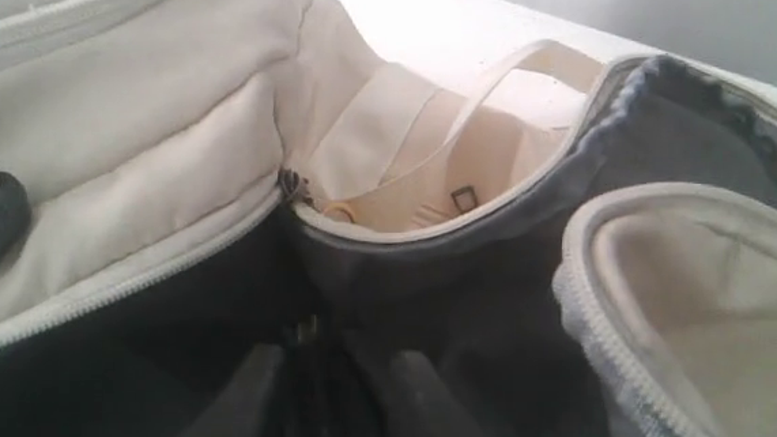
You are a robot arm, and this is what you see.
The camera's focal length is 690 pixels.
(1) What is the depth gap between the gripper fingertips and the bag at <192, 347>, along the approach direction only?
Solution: 0.127 m
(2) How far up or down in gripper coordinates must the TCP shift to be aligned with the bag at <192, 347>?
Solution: 0.065 m down
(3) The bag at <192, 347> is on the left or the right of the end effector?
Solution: Left
